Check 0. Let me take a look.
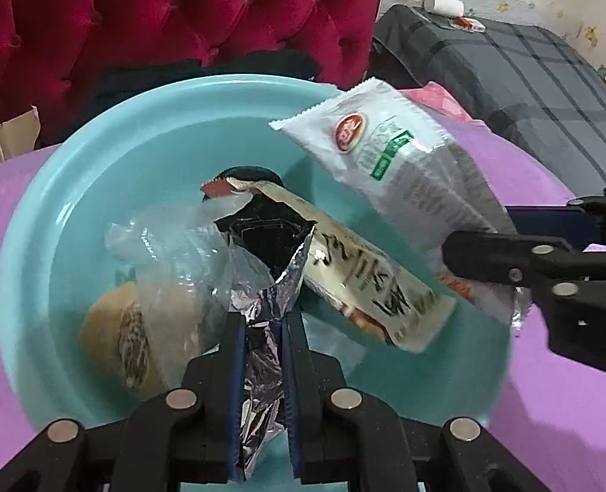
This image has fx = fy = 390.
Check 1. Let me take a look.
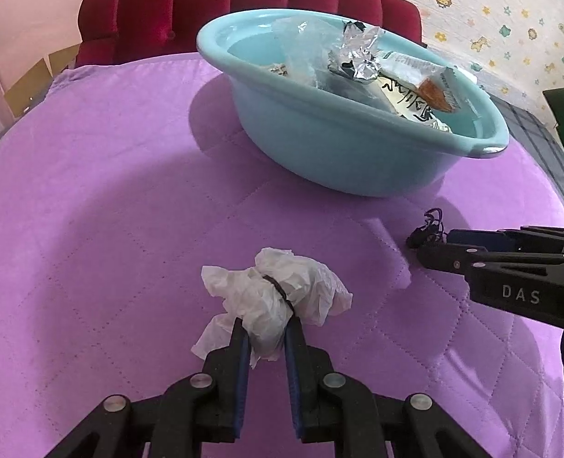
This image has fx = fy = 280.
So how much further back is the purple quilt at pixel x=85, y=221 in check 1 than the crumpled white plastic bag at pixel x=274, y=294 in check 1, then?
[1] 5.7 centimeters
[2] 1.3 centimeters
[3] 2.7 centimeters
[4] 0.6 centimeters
[1] 5.7 centimeters
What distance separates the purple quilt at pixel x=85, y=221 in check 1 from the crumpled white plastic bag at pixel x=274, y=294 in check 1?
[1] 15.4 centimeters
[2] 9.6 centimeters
[1] 15.4 centimeters
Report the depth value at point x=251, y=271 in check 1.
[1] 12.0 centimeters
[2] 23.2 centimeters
[1] 12.0 centimeters
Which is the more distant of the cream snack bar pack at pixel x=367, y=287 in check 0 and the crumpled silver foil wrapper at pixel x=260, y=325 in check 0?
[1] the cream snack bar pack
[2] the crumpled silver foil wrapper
[1] the cream snack bar pack
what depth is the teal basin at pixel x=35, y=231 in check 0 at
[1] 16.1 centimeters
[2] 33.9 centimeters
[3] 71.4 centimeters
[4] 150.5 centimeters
[1] 16.1 centimeters
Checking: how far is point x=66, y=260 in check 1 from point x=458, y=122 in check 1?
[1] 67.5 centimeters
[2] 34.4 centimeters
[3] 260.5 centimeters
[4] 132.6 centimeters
[2] 34.4 centimeters
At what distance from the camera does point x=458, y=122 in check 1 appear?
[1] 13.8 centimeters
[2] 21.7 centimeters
[2] 21.7 centimeters
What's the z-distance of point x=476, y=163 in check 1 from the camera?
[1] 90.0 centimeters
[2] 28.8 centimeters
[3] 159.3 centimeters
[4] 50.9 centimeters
[2] 28.8 centimeters
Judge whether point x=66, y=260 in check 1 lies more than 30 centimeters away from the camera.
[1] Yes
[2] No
[2] No
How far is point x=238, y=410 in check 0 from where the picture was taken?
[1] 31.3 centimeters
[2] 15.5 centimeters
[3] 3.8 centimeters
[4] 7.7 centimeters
[4] 7.7 centimeters
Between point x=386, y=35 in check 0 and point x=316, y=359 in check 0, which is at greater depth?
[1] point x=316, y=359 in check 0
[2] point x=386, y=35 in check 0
[2] point x=386, y=35 in check 0
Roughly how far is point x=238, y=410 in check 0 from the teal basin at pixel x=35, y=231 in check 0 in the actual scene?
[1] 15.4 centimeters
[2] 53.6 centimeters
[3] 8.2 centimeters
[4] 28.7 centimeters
[1] 15.4 centimeters
